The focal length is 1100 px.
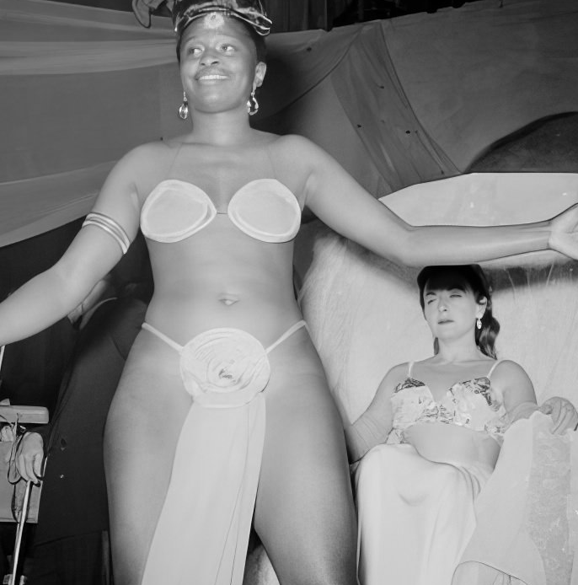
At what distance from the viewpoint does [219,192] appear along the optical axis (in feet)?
11.7

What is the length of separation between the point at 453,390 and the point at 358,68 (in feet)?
4.11

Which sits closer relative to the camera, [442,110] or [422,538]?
[422,538]

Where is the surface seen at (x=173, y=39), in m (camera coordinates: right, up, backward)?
(-0.41, 0.91, -3.99)

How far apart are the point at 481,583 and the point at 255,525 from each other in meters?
0.71

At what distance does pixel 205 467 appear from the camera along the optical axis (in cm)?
329

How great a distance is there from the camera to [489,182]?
3.92 metres

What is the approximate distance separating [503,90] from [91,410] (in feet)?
6.09

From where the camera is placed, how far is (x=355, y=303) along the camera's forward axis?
150 inches

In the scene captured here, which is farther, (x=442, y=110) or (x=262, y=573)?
(x=442, y=110)

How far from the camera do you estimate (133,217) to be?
11.8 feet

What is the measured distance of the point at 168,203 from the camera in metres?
3.57

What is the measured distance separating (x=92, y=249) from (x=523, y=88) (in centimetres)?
167

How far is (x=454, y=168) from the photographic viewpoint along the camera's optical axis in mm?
3944

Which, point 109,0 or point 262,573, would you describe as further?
point 109,0

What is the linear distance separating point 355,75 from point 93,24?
974 millimetres

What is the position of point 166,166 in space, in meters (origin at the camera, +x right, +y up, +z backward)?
(-0.40, 0.41, -3.64)

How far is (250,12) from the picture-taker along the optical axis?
370 centimetres

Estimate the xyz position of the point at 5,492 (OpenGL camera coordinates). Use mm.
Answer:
(-933, -658, -3576)

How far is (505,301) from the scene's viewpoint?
12.4ft

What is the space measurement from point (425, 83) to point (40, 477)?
195 centimetres
